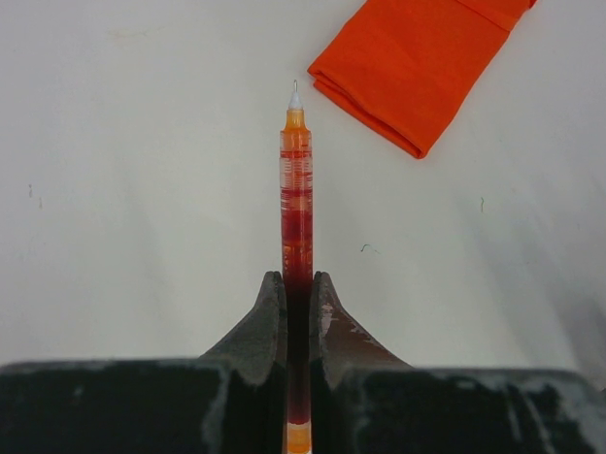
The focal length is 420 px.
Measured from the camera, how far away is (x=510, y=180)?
439 millimetres

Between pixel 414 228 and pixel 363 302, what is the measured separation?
90 mm

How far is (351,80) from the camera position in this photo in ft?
1.421

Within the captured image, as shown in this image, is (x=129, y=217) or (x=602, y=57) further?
(x=602, y=57)

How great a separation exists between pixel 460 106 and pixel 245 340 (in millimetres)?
448

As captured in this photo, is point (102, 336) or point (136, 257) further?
point (136, 257)

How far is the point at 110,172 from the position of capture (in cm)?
39.3

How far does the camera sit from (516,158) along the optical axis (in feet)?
1.472

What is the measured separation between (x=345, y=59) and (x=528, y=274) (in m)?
0.286

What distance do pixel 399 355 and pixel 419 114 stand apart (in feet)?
0.794

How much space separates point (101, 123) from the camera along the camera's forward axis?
40.7cm

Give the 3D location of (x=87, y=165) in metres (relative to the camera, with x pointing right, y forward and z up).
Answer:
(-0.201, 0.393, 0.058)

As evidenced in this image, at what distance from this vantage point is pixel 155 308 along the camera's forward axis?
35.8 centimetres

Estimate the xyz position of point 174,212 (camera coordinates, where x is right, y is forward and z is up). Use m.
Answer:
(-0.118, 0.387, 0.013)

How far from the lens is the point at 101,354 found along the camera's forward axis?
1.122ft

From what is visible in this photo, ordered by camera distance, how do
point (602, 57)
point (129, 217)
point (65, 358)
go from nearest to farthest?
1. point (65, 358)
2. point (129, 217)
3. point (602, 57)

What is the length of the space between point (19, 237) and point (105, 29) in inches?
9.23

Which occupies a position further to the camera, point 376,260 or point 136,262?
point 376,260

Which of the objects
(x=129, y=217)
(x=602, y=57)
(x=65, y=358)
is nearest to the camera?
(x=65, y=358)

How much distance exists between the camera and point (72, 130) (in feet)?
1.318

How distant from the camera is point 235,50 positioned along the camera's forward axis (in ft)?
1.484

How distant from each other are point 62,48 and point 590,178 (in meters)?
0.577

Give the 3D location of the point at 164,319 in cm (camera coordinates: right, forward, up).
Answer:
(-11.7, 35.6, -7.9)
